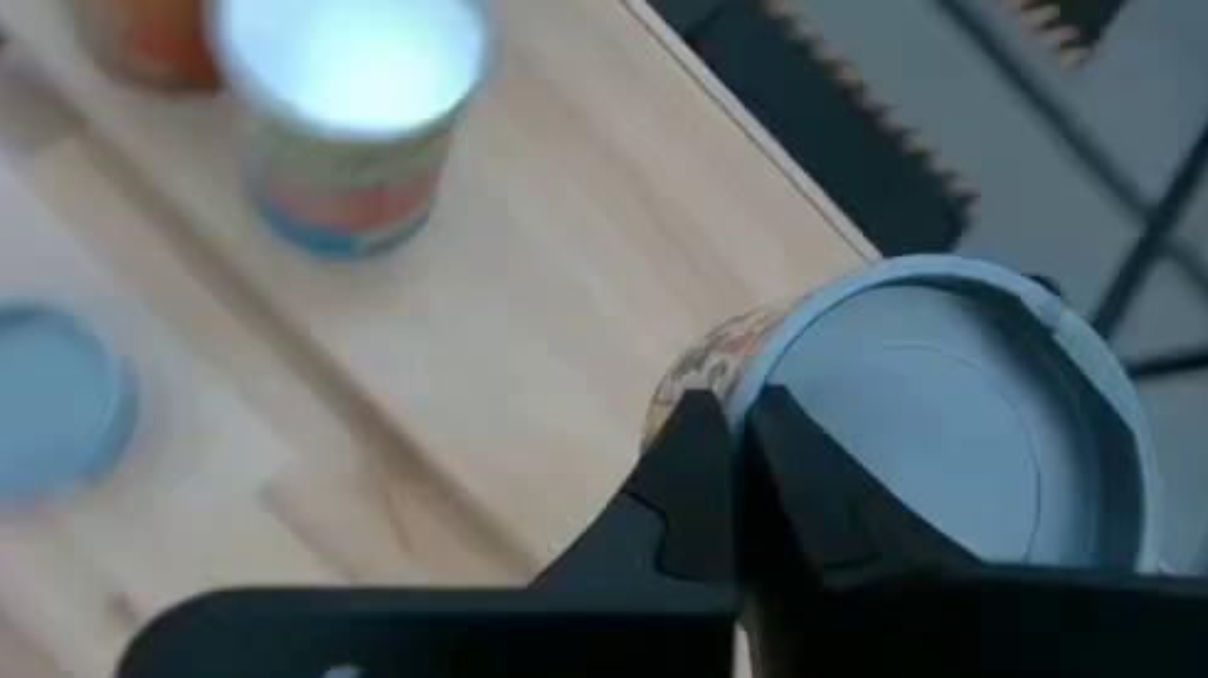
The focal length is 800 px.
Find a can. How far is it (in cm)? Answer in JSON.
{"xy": [348, 25], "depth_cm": 20.6}
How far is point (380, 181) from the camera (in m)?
0.225
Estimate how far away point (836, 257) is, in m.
0.363
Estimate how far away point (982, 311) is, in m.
0.123
